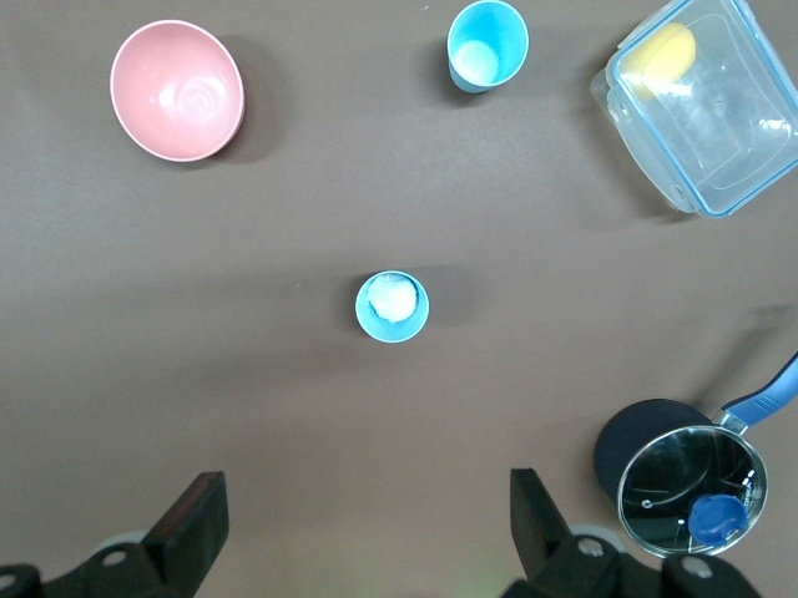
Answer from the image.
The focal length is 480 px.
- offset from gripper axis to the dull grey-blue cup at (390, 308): right: 0.2 centimeters, up: 0.4 centimeters
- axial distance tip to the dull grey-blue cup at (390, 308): 40.4 centimeters
